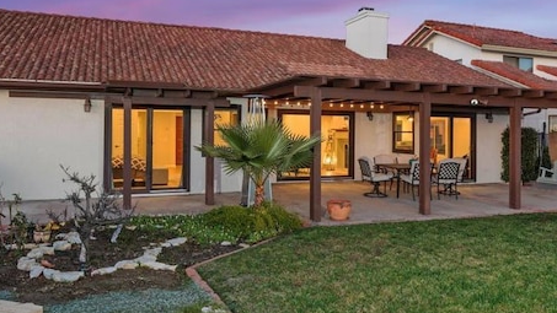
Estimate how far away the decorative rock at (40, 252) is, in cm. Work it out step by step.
Endpoints: (26, 256), (53, 247)
Actual size ≈ 38.5 cm
Size in the image = √((53 − 26)² + (256 − 247)²) = 28 px
Focal length ≈ 500 px
Distance from the camera = focal length × actual size / size in the image = 500 × 38.5 / 28 = 687.5 cm
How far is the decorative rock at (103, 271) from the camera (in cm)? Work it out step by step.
Endpoints: (90, 272), (117, 269)
Actual size ≈ 33.0 cm
Size in the image = √((117 − 90)² + (272 − 269)²) = 27 px
Distance from the camera = focal length × actual size / size in the image = 500 × 33.0 / 27 = 611.1 cm
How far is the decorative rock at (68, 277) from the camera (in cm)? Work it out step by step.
Endpoints: (52, 276), (83, 276)
Actual size ≈ 35.4 cm
Size in the image = 83 − 52 = 31 px
Distance from the camera = focal length × actual size / size in the image = 500 × 35.4 / 31 = 571.0 cm
